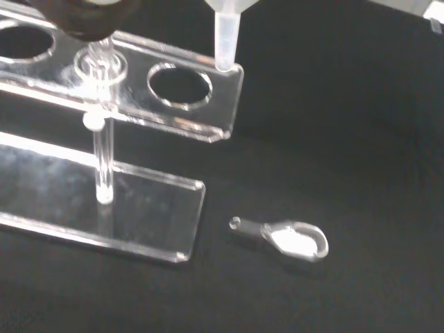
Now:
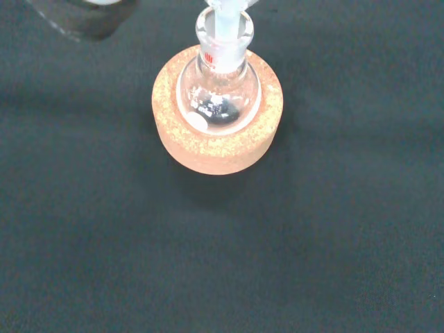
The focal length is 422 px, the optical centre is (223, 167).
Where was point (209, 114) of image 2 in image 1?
out of view
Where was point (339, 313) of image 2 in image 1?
out of view
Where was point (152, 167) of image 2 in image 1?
out of view
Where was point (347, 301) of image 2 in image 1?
out of view
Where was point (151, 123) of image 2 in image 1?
out of view
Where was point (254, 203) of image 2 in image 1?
out of view
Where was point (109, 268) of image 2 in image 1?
out of view
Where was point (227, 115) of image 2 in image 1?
out of view
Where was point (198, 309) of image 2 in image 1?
out of view
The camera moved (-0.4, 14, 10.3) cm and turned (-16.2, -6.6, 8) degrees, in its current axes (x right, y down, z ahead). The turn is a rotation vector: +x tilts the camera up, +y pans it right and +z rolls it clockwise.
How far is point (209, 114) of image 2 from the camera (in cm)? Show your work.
In image 1: out of view, so can't triangulate
Depth ≈ 23.9 cm
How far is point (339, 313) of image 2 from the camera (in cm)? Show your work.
In image 1: out of view, so can't triangulate
Depth ≈ 23.9 cm
